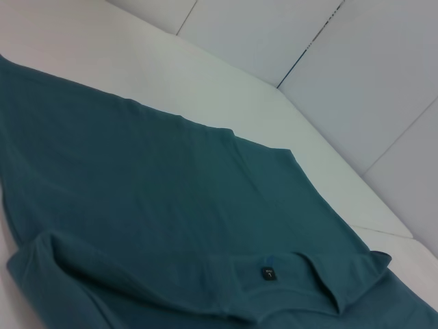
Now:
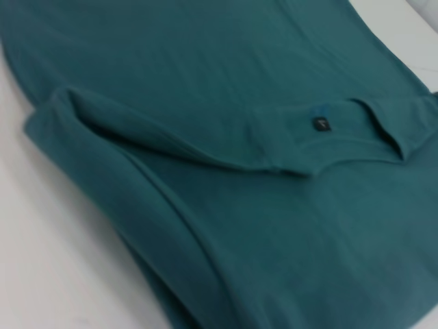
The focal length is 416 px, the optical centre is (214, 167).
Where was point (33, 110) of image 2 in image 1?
[17, 250]
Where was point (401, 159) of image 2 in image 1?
[337, 312]
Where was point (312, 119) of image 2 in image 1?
[260, 268]
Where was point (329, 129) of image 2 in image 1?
[275, 279]
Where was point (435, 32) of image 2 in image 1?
[376, 195]
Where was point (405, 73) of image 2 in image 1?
[346, 232]
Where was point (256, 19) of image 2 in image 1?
[218, 177]
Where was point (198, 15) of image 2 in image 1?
[170, 171]
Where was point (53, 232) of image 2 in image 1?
out of view
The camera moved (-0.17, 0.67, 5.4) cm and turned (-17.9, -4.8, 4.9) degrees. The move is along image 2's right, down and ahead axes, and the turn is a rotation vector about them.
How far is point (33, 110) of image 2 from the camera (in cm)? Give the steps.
Same point in image 1: (17, 250)
Lens distortion: small
Without the rotation = (17, 250) rotated by (17.9, 4.8, -4.9) degrees = (63, 132)
Disparity in x = 63 − 33 = 30 px
Pixels from centre = 63 − 214 = -151 px
Depth = (focal length × move right − pixels from centre × move ahead) / disparity = (416 × (-0.17) − (-151) × 5.4) / 30 = (-70.72 − (-815.4)) / 30 = 744.68 / 30 = 24.8 cm
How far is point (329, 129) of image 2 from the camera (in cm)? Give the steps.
Same point in image 1: (275, 279)
Lens distortion: small
Without the rotation = (275, 279) rotated by (17.9, 4.8, -4.9) degrees = (313, 140)
Disparity in x = 313 − 329 = -16 px
Pixels from centre = 313 − 214 = 99 px
Depth = (focal length × move right − pixels from centre × move ahead) / disparity = (416 × (-0.17) − 99 × 5.4) / (-16) = (-70.72 − 534.6) / (-16) = -605.32 / (-16) = 37.8 cm
